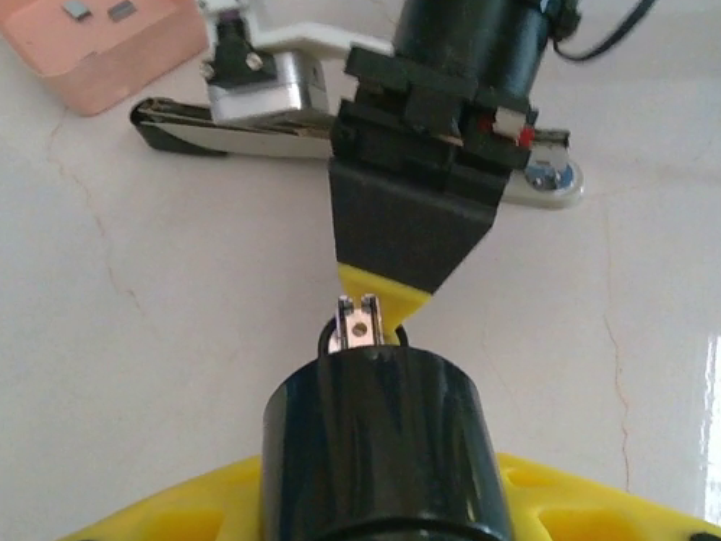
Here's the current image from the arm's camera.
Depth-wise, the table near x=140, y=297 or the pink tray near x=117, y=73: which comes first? table
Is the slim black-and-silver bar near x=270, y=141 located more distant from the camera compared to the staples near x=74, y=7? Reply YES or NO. NO
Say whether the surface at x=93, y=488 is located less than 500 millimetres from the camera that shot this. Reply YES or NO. YES
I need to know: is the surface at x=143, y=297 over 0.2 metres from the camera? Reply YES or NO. YES
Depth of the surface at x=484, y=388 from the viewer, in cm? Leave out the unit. 28.1
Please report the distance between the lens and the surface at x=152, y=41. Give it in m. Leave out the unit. 0.400
